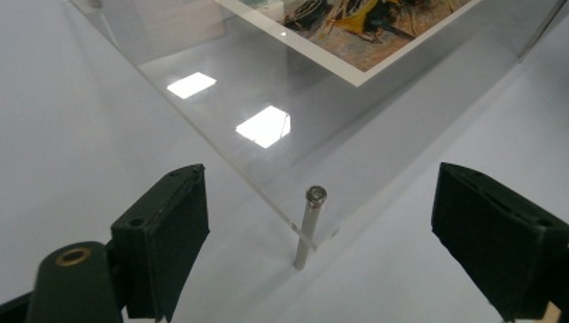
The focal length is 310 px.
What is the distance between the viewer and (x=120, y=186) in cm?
16.6

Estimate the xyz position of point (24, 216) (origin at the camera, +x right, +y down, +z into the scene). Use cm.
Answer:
(-12.8, 2.7, 15.1)

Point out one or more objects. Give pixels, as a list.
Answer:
- corner pin [309, 227]

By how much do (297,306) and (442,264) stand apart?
9.4 centimetres

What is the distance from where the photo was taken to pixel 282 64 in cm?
23.1

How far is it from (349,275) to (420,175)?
0.09 metres

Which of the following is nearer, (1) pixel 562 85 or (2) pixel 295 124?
(2) pixel 295 124

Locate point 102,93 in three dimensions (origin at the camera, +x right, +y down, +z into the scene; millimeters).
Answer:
(-113, -42, 189)

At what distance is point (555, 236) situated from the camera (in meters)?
0.06

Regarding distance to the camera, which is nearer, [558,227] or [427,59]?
[558,227]

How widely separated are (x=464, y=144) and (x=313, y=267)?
0.509ft

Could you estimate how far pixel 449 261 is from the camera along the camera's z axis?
0.18m

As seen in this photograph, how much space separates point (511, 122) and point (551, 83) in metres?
0.09

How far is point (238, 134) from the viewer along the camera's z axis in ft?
0.64

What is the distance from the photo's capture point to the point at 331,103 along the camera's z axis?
224mm

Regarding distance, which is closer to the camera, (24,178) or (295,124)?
(24,178)

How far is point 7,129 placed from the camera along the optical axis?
168 millimetres

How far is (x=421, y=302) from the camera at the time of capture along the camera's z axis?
0.17 m
